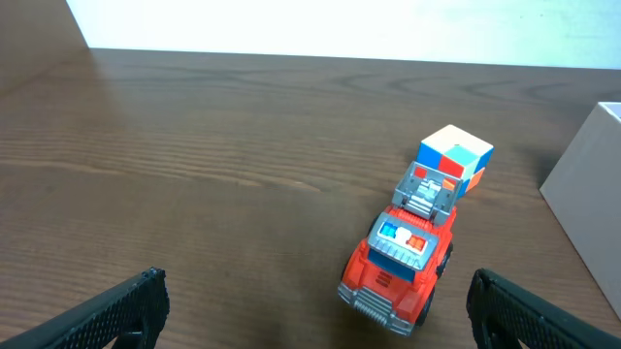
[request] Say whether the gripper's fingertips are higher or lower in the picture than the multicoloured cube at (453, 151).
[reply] The gripper's fingertips are lower in the picture.
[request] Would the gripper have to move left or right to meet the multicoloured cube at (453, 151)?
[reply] Confirmed: right.
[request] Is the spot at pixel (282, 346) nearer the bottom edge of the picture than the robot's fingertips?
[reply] Yes.
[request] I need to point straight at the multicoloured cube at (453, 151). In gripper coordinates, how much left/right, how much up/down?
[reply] Shift 5.2 in to the right and 1.5 in down.
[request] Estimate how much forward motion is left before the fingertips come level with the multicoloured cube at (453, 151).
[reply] About 8.0 in along the axis.
